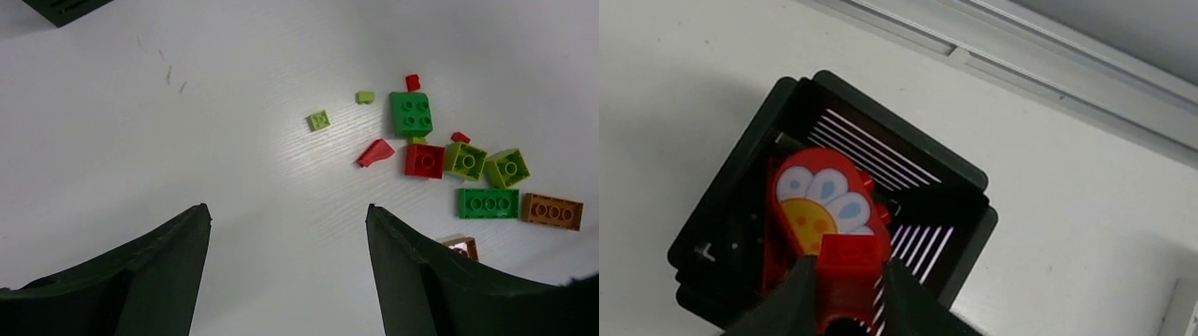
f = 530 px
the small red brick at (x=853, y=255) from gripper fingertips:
0.016 m
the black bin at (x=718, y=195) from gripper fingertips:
0.046 m
